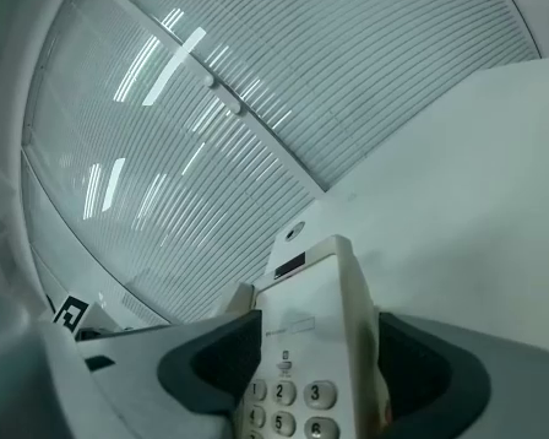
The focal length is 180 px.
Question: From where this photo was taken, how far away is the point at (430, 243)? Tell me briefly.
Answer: 137 millimetres from the camera.

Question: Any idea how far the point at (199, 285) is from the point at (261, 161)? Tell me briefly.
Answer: That's roughly 596 millimetres.

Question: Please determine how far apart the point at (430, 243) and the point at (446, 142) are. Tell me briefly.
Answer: Just about 213 millimetres.

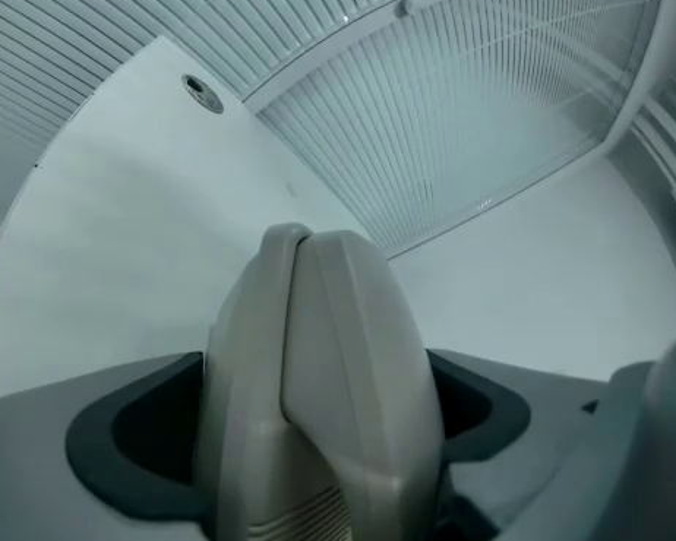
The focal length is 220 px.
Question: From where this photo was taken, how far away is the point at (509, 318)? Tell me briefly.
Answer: 966 millimetres from the camera.

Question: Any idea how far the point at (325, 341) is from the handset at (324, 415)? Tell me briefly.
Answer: That's roughly 27 millimetres.

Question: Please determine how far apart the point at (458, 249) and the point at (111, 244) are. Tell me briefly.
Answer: Just about 1305 millimetres.

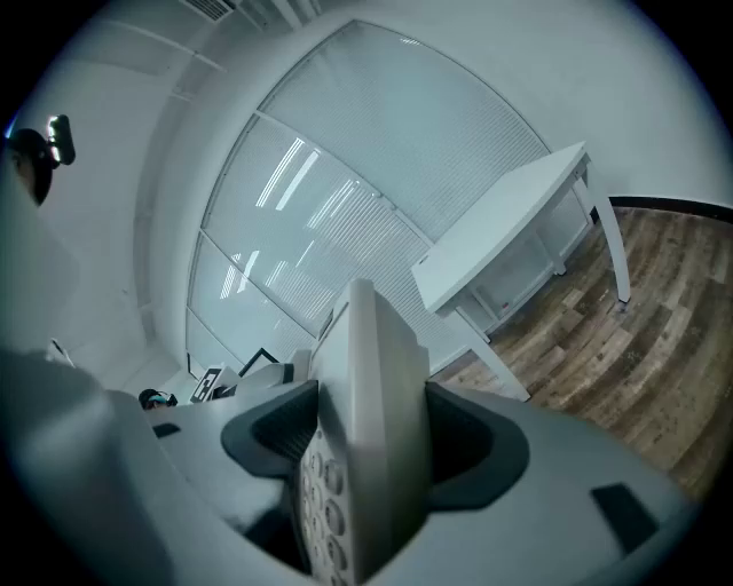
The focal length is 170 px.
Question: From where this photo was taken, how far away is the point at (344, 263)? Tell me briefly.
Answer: 1107 millimetres from the camera.

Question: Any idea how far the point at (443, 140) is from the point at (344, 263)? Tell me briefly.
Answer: That's roughly 978 millimetres.

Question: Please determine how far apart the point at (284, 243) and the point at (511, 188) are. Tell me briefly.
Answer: Just about 1321 millimetres.

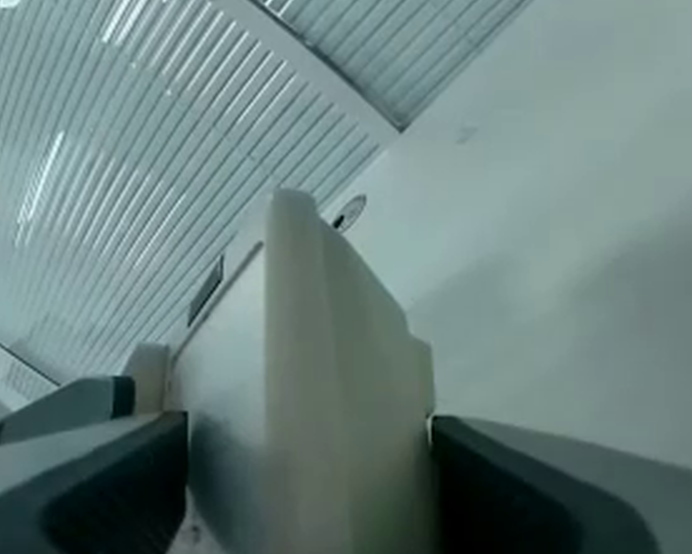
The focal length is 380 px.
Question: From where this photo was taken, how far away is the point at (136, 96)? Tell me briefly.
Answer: 474 millimetres from the camera.

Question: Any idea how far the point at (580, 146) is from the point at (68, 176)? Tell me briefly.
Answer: That's roughly 726 millimetres.

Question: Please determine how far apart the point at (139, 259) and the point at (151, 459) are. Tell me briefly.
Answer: Just about 670 millimetres.

